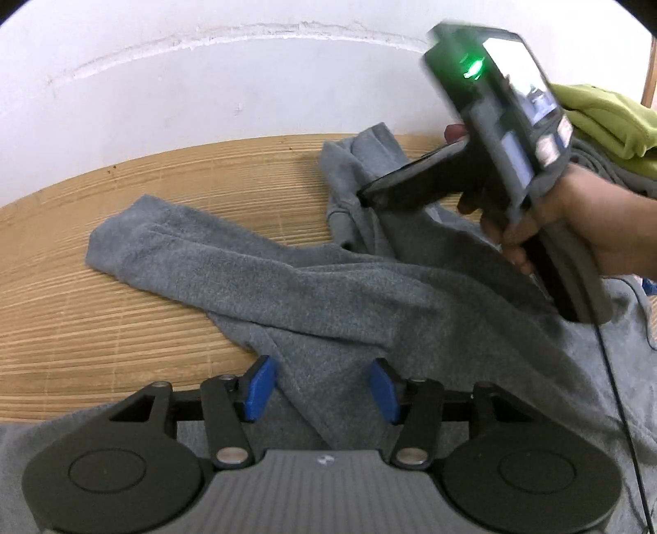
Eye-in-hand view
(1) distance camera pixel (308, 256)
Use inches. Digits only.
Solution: 8.0
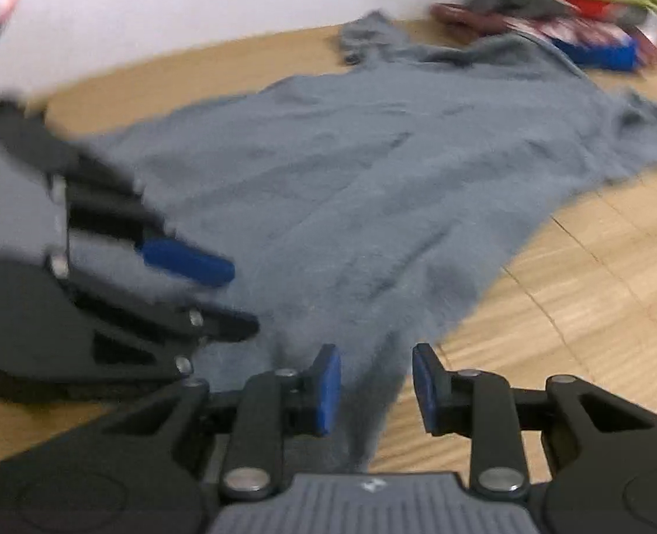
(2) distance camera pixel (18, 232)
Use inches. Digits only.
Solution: 4.7
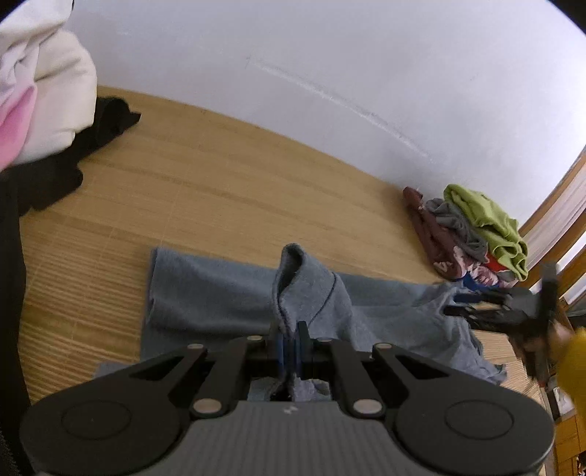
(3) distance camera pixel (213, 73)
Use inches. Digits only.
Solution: 19.9
